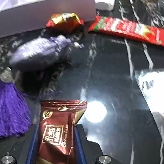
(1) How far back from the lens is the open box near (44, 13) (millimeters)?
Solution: approx. 276 millimeters
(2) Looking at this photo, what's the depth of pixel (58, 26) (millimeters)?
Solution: approx. 253 millimeters
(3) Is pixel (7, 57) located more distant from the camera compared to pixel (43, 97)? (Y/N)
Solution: Y
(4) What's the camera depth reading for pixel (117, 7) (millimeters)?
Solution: approx. 345 millimeters
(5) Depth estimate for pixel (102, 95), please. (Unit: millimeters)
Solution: approx. 177 millimeters
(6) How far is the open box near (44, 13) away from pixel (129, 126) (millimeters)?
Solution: approx. 243 millimeters
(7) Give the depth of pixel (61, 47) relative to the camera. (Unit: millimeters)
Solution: approx. 195 millimeters
